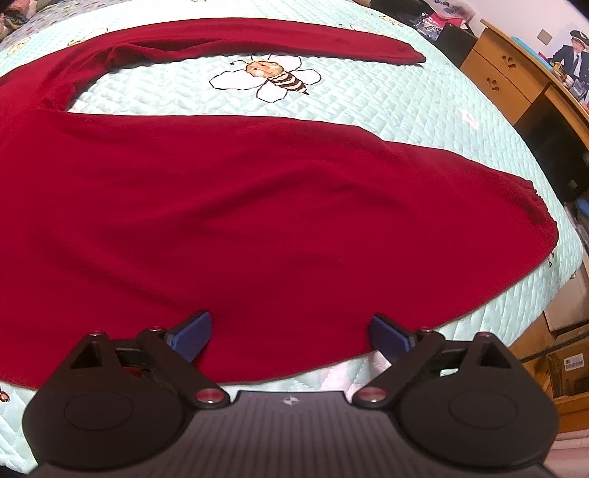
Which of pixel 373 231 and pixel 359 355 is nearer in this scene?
pixel 359 355

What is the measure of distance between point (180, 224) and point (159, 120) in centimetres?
10.1

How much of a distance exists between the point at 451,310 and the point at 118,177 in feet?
0.818

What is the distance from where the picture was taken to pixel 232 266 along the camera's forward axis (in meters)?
0.147

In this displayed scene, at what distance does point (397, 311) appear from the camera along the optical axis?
159 millimetres

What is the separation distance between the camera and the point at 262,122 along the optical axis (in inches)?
7.79

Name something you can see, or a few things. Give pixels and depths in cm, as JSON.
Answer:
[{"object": "pale green quilted bedspread", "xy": [405, 110], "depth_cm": 28.3}]

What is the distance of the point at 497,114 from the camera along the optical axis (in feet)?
1.314

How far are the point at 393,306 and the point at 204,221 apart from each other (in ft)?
0.411

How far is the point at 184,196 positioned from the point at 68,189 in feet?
0.299

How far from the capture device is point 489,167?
0.264 meters

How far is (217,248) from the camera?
15.0 cm

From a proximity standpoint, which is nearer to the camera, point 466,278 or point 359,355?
point 359,355

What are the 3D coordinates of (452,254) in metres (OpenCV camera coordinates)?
(0.127, 0.005, 0.188)

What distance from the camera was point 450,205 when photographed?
0.694 feet

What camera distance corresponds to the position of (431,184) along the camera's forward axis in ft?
0.712

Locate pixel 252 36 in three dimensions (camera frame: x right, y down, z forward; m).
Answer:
(-0.052, -0.285, 0.284)

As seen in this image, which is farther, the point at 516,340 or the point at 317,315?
the point at 516,340
